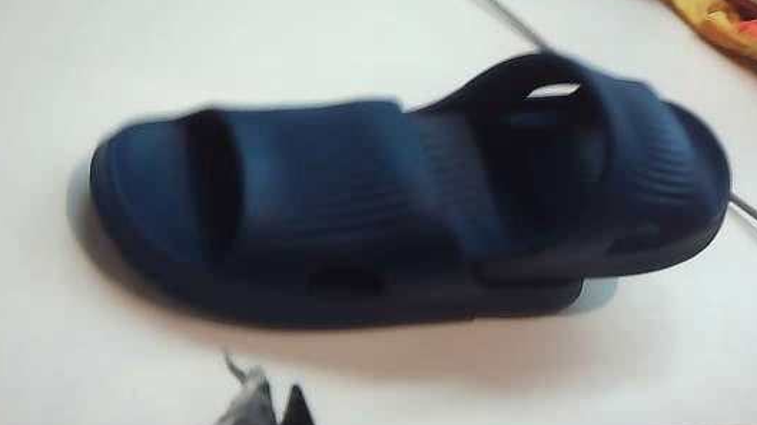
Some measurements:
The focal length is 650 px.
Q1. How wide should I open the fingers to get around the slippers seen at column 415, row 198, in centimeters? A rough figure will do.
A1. 11 cm.

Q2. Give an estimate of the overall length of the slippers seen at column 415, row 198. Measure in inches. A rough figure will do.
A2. 12 in.

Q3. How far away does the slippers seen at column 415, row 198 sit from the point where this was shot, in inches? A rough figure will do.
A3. 11 in.

